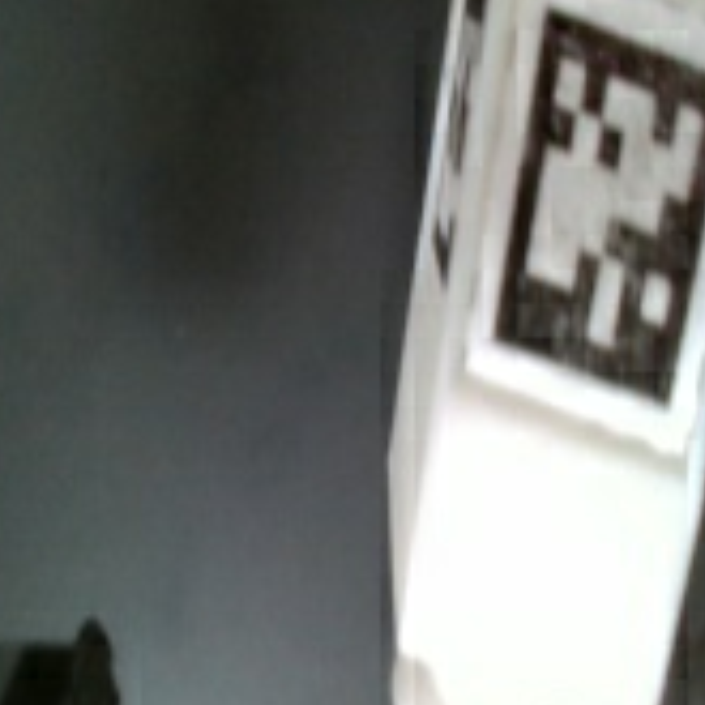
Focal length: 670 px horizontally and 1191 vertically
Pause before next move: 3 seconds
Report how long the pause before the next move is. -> 3 seconds
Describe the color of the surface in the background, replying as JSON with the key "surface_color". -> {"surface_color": "dark grey"}
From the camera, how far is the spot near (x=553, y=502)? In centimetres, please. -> Around 7.5 cm
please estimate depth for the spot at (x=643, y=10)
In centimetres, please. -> Around 6.8 cm
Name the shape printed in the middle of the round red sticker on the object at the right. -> The marker is square-like and black and white, not round and red.
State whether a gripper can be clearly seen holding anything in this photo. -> No, not clearly.
